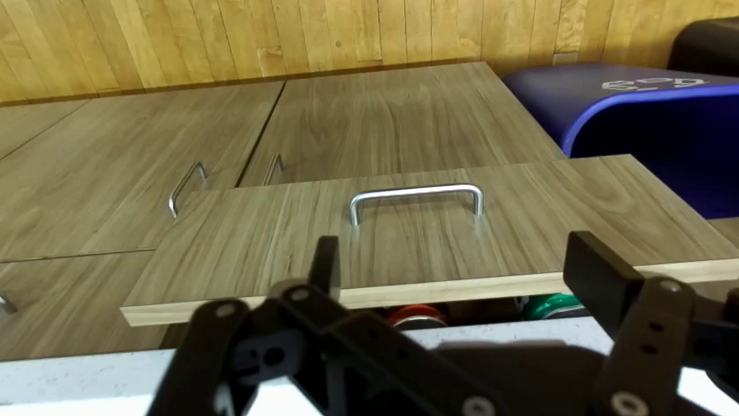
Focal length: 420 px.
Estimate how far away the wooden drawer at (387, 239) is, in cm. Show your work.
Physical span ≈ 40.9 cm
Edge pixels: (152, 258), (699, 215)
Span in the image = √((699 - 152)² + (258 - 215)²) = 549 px
Distance = focal length × physical span / span in the image = 420 × 40.9 / 549 = 31.3 cm
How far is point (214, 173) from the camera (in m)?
0.588
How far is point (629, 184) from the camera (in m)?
0.345
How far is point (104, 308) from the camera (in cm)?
38.5
